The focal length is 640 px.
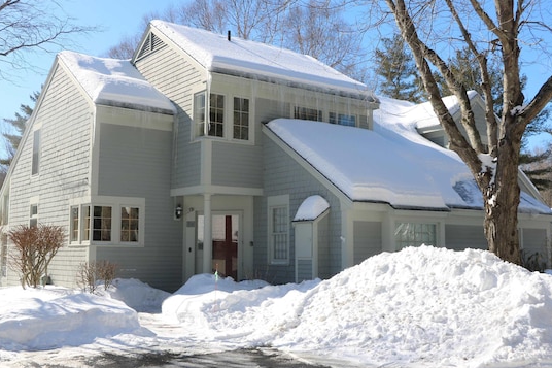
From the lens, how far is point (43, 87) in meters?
21.2

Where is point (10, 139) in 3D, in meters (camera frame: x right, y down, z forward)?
(-19.16, -3.20, 45.78)

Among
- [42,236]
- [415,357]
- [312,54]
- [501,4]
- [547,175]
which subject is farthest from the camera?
[547,175]

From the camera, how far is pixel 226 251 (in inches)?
708

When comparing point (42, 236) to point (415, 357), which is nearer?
point (415, 357)

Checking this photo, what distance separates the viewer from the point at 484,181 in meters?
12.5

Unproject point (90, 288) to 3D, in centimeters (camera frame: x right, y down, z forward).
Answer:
(-457, 256, 1567)

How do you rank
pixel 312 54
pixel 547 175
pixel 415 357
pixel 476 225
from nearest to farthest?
pixel 415 357 → pixel 476 225 → pixel 312 54 → pixel 547 175

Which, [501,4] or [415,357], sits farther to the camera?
[501,4]

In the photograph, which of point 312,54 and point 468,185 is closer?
point 468,185

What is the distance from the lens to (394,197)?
51.1ft

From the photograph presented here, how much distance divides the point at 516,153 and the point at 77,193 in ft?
37.5

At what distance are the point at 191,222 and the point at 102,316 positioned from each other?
25.8 feet

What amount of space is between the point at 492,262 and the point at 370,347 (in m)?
2.82

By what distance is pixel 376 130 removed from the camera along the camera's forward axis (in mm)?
22123

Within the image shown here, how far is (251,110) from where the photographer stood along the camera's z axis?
17.7 m

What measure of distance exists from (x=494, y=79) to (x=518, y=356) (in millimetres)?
27288

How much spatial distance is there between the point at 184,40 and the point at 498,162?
31.8 ft

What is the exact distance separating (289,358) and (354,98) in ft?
40.3

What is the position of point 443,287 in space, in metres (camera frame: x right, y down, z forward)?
(2.56, 1.58, 9.89)

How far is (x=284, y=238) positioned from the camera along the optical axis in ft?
54.5

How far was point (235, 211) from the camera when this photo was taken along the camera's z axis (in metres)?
17.9

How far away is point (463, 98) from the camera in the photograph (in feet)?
43.0
